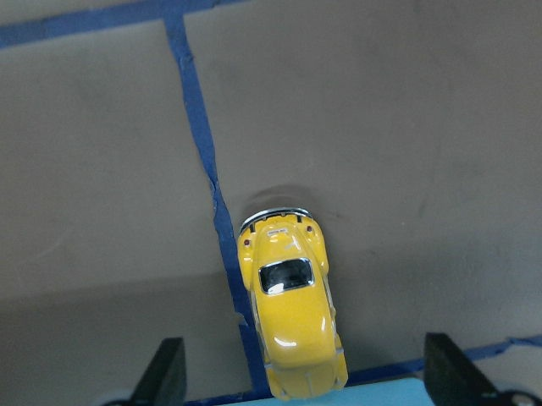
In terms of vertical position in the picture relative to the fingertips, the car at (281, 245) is further up.
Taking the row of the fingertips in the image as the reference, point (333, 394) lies below it.
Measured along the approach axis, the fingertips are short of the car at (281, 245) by 4.7 cm.
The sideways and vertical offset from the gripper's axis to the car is 0.8 cm to the left and 3.2 cm up.
